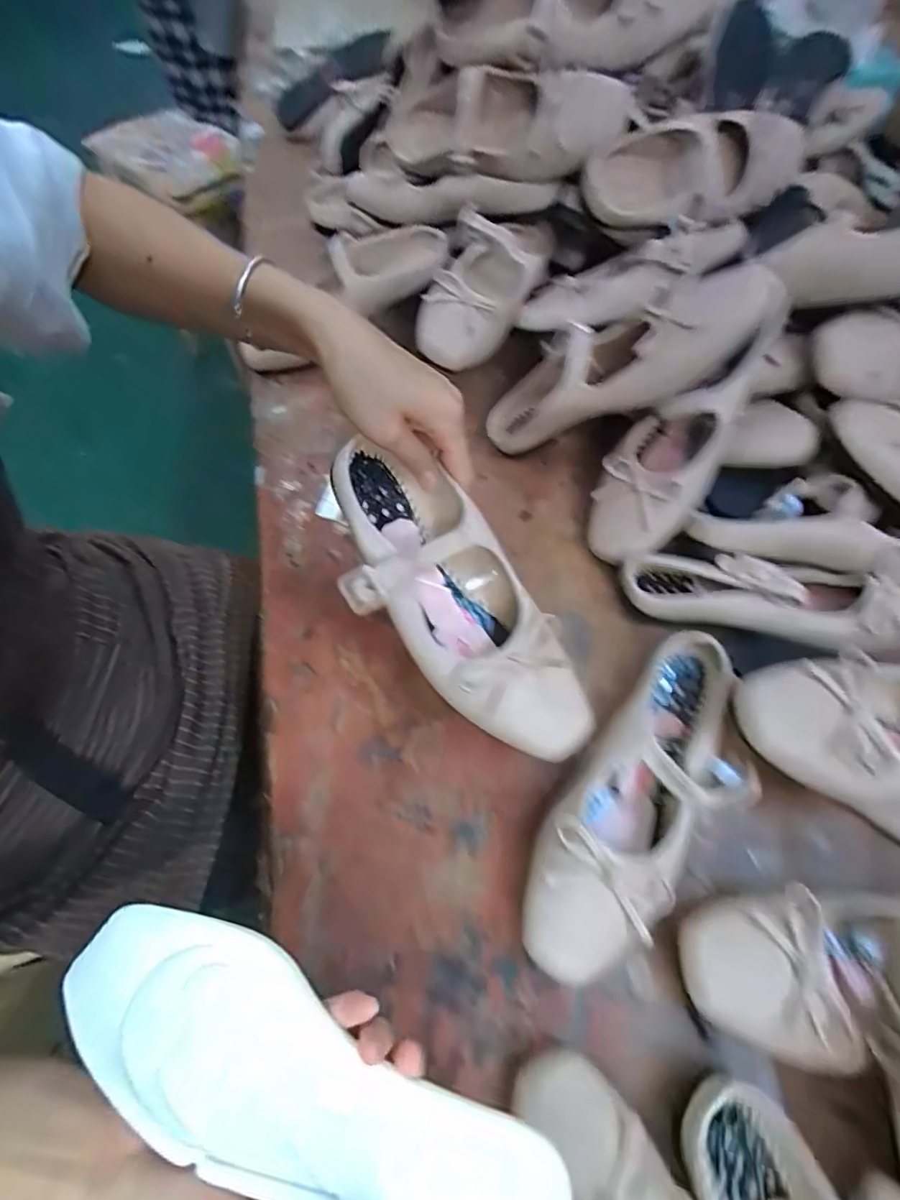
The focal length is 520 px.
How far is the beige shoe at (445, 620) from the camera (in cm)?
32.8
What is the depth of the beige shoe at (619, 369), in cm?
43.3
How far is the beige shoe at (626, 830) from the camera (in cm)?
34.2
